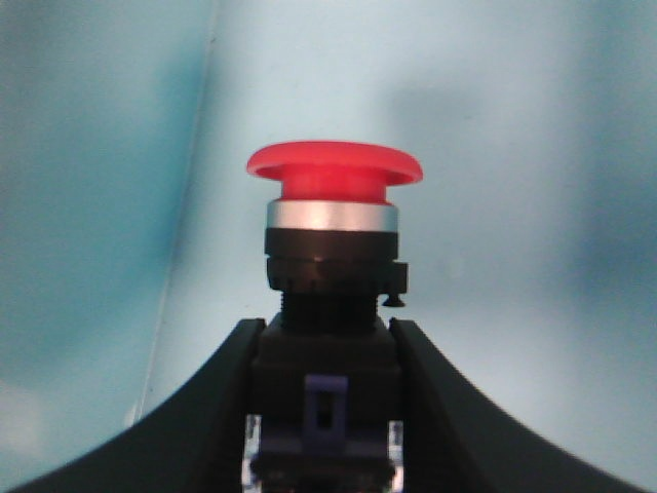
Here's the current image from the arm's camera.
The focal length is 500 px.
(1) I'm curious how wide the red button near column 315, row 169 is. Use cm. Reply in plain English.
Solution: The width across the red button near column 315, row 169 works out to 1.3 centimetres.
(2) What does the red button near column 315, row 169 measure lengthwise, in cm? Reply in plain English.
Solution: The true length of the red button near column 315, row 169, not its pixel size, is 4.1 centimetres.
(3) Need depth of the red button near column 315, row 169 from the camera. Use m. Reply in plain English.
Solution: The red button near column 315, row 169 has a depth from the camera of 0.111 metres.
